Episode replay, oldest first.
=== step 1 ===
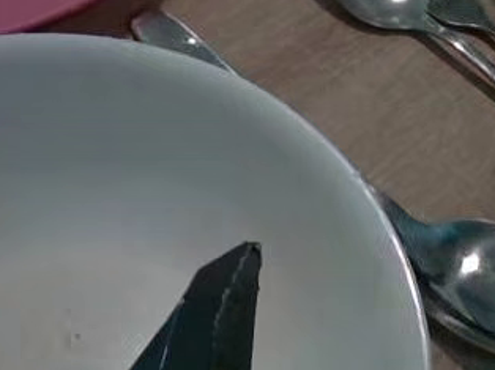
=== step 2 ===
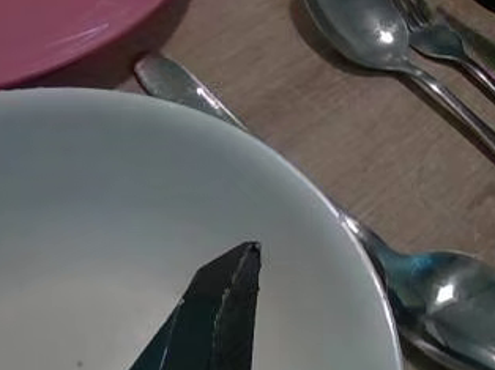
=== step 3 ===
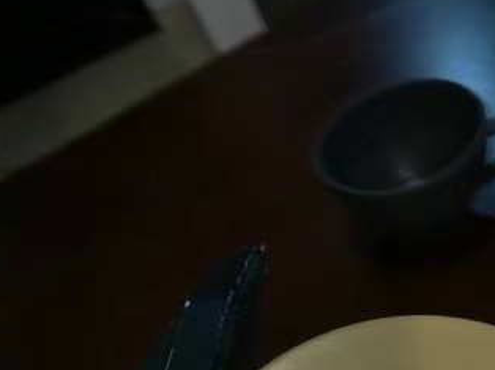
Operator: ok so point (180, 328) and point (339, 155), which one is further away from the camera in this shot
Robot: point (339, 155)
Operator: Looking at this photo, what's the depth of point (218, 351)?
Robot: 7.9 cm
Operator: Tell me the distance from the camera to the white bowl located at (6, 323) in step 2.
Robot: 18.7 cm
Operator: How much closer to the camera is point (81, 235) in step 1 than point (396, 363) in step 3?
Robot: 11.7 cm
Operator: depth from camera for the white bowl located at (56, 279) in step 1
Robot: 17.4 cm
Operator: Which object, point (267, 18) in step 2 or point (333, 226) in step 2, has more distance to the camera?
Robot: point (267, 18) in step 2
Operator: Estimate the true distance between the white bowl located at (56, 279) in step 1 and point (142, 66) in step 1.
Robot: 6.0 cm
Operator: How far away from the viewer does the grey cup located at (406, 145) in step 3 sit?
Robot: 36.2 cm
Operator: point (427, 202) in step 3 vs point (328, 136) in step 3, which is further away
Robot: point (328, 136) in step 3
